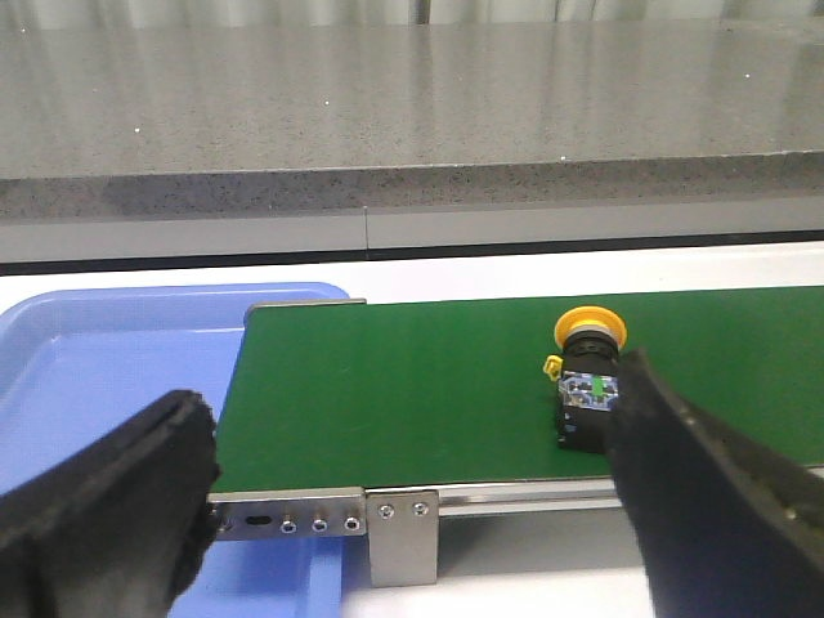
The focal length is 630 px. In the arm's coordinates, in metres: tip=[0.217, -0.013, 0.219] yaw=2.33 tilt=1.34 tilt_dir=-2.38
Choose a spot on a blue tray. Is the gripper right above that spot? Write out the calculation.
Blue tray: at (90, 374)
Going straight down, the gripper lands: below the picture
Gap right in the picture ~ -0.219 m
Gap up in the picture ~ 0.260 m
Picture right, in the arm's axes = (cos(yaw), sin(yaw)) = (cos(2.33), sin(2.33)) = (-0.688, 0.725)
Picture up, in the arm's axes = (-sin(yaw), cos(yaw)) = (-0.725, -0.688)
Move = gap right * picture right + gap up * picture up = -0.219 * (-0.688, 0.725) + 0.260 * (-0.725, -0.688) = (-0.038, -0.338) m
Target = tip + move = (0.217, -0.013) + (-0.038, -0.338) = (0.179, -0.351) m
Distance to move = sqrt((-0.038)**2 + (-0.338)**2) = 0.340 m
Lined up (within 0.02 m)? 0.340 >= 0.02, so no
